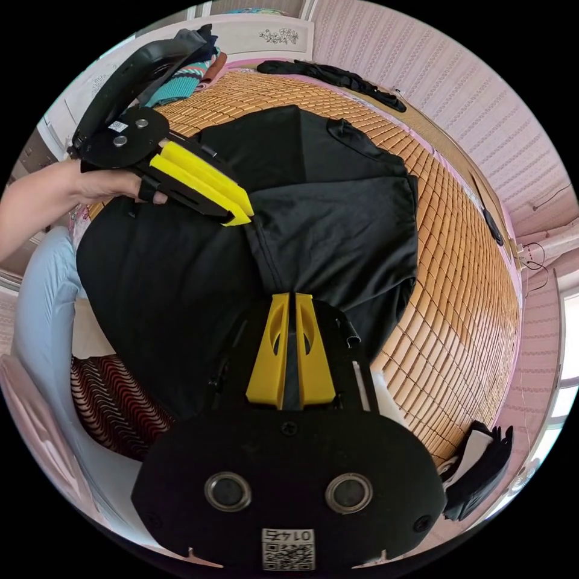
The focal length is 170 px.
**Question:** Depth of the point at x=411, y=360 from the viewer in centimeters? Return JSON.
**Answer:** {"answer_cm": 19}

**Question:** What's the distance to the point at x=318, y=316 from the camera position in centimeters? Return JSON.
**Answer:** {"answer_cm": 10}

**Question:** distance from camera to the point at x=305, y=166 in centimeters? Return JSON.
**Answer:** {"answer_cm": 22}

**Question:** distance the point at x=210, y=322 and the point at x=266, y=171
[centimeters] Return JSON.
**Answer:** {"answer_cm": 22}

**Question:** Estimate how far from the lens the point at x=266, y=171 is. [centimeters] Return JSON.
**Answer:** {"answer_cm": 20}

**Question:** I'd like the distance from the camera to the point at x=210, y=322. [centimeters] Return JSON.
**Answer:** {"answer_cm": 16}

**Question:** Determine whether the point at x=210, y=292 or the point at x=397, y=255 is closer to the camera. Return JSON.
**Answer:** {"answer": "point at x=210, y=292"}

